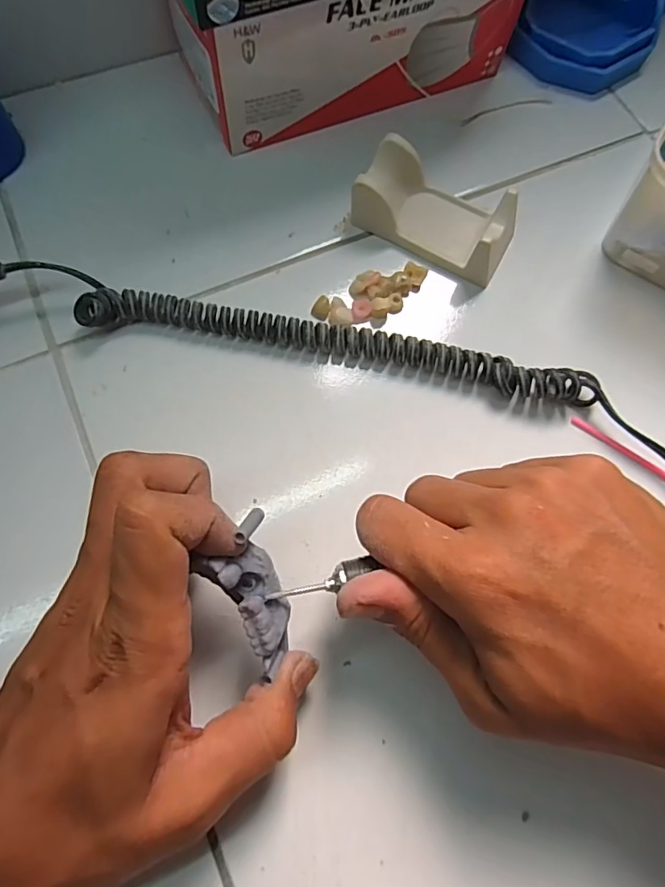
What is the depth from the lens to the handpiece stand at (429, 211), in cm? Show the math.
Edges: (360, 175), (508, 246)
Actual span parallel to the image plane ≈ 9.6 cm
Span in pixels = √((508 - 360)² + (246 - 175)²) = 164 px
Focal length ≈ 530 px
Depth = focal length × actual span / span in pixels = 530 × 9.6 / 164 = 31.0 cm
